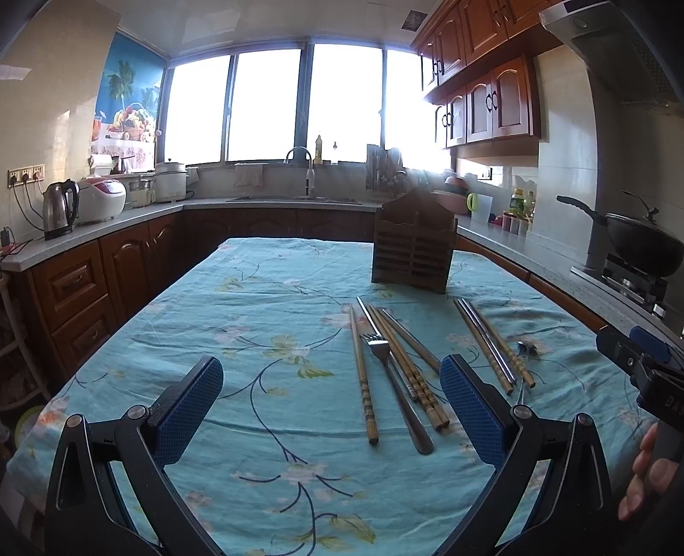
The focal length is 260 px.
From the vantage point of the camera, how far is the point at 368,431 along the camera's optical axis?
0.581ft

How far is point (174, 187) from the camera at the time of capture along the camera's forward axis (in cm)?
157.4

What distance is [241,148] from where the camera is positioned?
6.328 ft

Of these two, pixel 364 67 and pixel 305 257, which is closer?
pixel 305 257

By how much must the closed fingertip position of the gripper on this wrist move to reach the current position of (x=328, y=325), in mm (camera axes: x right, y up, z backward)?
(-1, -22, -200)

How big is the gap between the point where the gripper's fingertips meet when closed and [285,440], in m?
0.096

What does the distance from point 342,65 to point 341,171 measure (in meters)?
1.021

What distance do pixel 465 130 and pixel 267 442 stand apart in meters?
1.730

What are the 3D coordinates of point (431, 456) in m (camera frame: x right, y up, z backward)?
(0.075, -0.130, -0.153)

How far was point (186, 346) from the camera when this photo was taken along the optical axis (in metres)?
0.260

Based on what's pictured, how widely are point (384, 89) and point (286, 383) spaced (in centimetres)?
232.0

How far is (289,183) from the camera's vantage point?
1.839 meters

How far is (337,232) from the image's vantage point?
57.10 inches

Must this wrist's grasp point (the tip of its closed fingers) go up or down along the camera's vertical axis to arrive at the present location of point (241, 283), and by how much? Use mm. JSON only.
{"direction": "up", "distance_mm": 30}

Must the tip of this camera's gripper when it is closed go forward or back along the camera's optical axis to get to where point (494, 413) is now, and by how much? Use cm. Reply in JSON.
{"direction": "back", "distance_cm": 6.8}

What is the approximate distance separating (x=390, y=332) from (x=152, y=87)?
2635 mm

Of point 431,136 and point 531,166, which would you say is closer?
point 531,166

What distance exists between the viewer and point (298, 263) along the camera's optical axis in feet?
1.838

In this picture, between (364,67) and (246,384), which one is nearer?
(246,384)

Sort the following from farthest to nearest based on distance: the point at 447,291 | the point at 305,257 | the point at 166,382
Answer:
1. the point at 305,257
2. the point at 447,291
3. the point at 166,382

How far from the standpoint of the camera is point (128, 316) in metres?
0.935

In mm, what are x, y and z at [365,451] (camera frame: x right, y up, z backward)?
(26, -123, -161)

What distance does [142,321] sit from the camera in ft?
0.949

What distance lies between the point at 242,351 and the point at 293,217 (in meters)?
1.228

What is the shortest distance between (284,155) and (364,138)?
2.160 ft

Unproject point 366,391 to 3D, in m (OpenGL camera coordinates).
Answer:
(0.033, -0.097, -0.218)

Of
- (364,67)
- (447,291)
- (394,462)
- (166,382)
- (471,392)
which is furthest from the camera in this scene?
(364,67)
